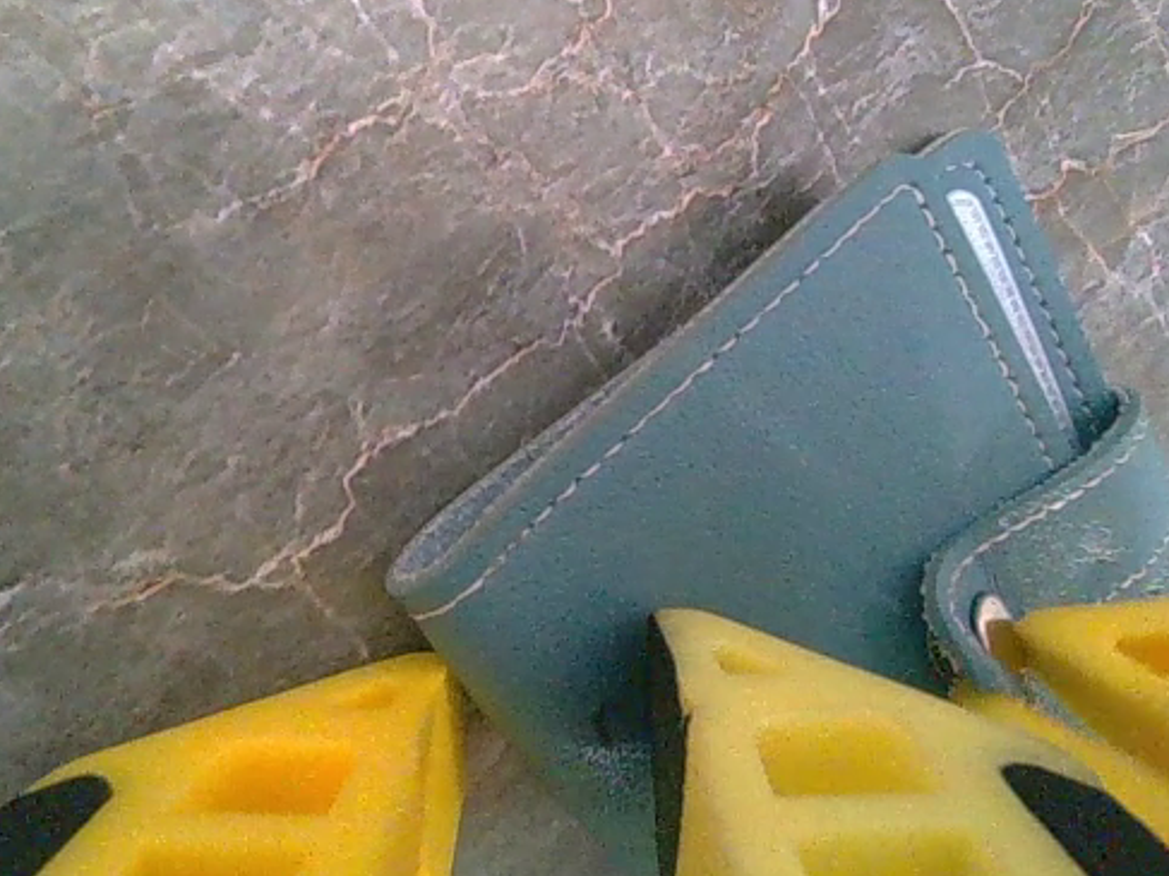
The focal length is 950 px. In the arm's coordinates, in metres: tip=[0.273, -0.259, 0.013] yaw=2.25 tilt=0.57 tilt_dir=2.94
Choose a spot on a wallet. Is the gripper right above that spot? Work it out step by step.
Wallet: pixel (882, 435)
Spot straight below the gripper: (550, 666)
Error right in the image ≈ 0.035 m
Error up in the image ≈ 0.021 m
Image right, in the arm's axes = (cos(yaw), sin(yaw)) = (cos(2.25), sin(2.25)) = (-0.628, 0.778)
Image up, in the arm's axes = (-sin(yaw), cos(yaw)) = (-0.778, -0.628)
Move = error right × image right + error up × image up = 0.035 × (-0.628, 0.778) + 0.021 × (-0.778, -0.628) = (-0.038, 0.014) m
Target = tip + move = (0.273, -0.259) + (-0.038, 0.014) = (0.235, -0.245) m
Length of the move = √((-0.038)² + 0.014²) = 0.040 m
Lined up (within 0.02 m)? 0.040 ≥ 0.02, so no
